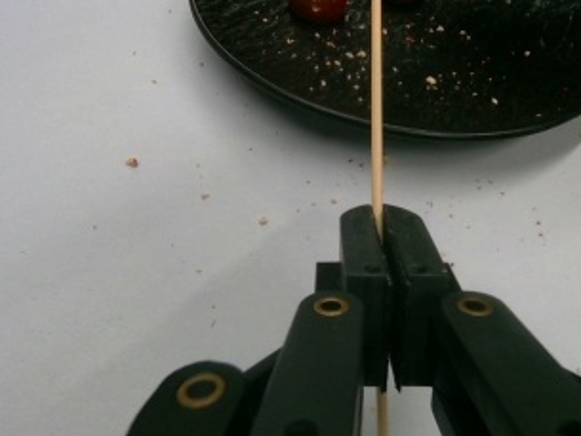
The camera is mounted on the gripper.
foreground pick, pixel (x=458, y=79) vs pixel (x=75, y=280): pixel (x=75, y=280)
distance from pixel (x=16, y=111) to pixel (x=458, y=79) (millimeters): 187
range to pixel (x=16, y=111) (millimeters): 178
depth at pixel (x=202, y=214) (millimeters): 151
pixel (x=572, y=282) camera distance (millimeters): 135
